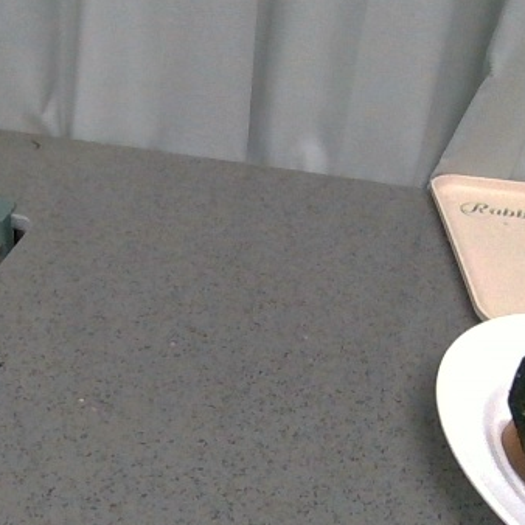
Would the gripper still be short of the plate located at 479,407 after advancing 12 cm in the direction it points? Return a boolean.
True
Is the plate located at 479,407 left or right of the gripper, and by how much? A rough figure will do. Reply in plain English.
Measured left/right from the fingertips, the plate located at 479,407 sits 17 cm to the right.
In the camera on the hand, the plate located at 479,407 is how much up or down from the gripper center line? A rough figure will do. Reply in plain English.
The TCP, moving up or down in the tool frame to center on the plate located at 479,407, needs to go 20 cm down.
